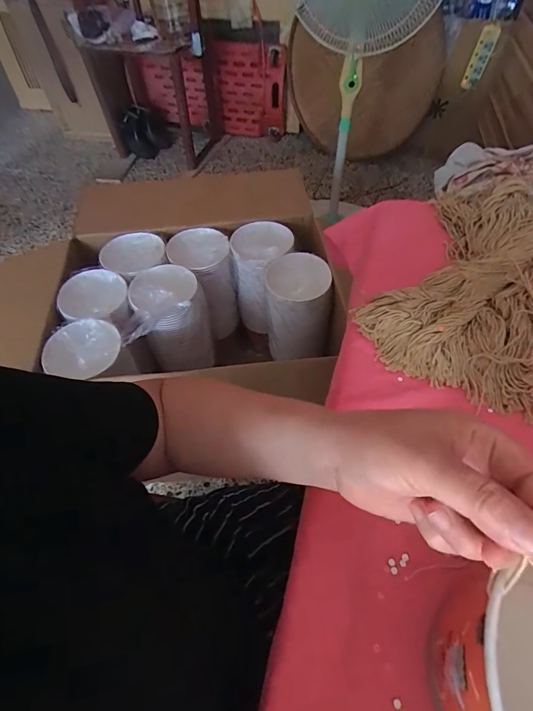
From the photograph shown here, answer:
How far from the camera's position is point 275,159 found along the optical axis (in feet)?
7.170

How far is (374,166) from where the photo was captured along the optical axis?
207.7 centimetres

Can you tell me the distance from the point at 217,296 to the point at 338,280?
34.5cm

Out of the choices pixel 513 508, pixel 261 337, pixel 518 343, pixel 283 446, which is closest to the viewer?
pixel 513 508

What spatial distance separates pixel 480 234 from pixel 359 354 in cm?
23.1

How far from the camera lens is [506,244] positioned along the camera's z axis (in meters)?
0.450

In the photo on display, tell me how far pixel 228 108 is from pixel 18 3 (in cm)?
112.5

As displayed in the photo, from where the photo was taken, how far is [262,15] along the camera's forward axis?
1.977 metres

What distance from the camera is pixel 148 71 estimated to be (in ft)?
6.648

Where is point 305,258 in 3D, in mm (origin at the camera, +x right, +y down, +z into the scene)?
(99, -243, 966)

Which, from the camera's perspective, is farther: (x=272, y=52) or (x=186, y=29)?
(x=272, y=52)

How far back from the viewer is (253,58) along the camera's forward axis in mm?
2085

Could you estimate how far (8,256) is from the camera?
67.92 inches

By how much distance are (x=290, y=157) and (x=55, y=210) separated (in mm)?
1325

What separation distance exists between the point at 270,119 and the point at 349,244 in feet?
6.642

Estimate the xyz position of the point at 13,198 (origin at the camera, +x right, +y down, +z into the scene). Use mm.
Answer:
(-1302, -810, 1978)

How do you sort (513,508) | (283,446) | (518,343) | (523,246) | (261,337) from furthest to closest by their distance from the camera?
(261,337) → (523,246) → (518,343) → (283,446) → (513,508)

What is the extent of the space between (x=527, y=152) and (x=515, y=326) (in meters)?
0.821

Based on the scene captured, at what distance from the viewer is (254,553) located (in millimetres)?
484

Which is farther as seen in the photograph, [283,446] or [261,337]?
[261,337]

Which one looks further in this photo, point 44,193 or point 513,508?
point 44,193

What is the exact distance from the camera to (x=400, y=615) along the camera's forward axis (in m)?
0.287

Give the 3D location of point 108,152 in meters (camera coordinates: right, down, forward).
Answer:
(-0.904, -1.157, 2.189)
